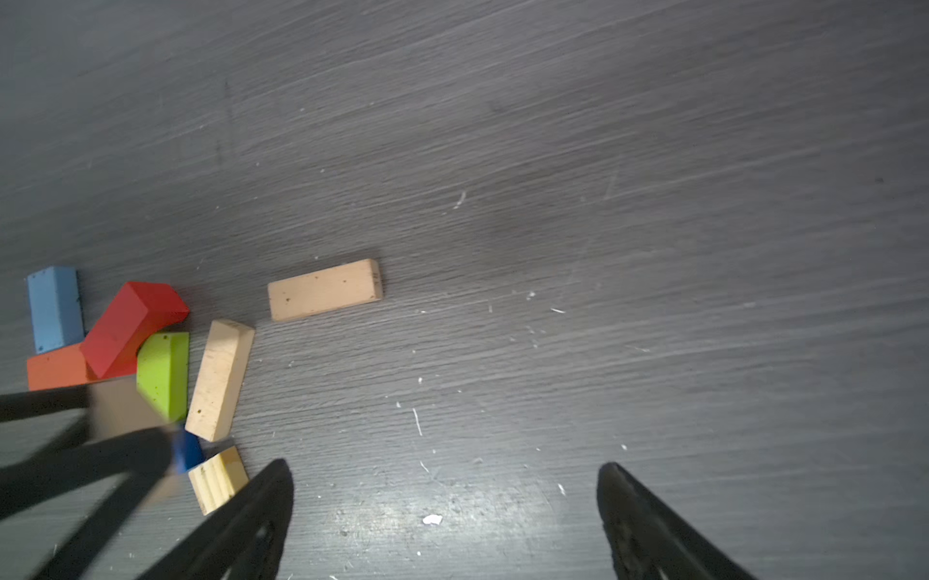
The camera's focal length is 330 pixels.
**How much more must the gripper move forward for its fingers to be level with the lime green block at x=163, y=373?
a: 19.7 cm
b: 12.3 cm
c: 31.7 cm**
b

**Determine if the end effector, advanced 30 cm along its pointing direction, would still be short of the red block at x=133, y=326.
a: Yes
b: No**
b

**Work out how far the gripper fingertips are from the lone tan plank.
a: 2.0 cm
b: 3.9 cm
c: 14.7 cm
d: 7.6 cm**
c

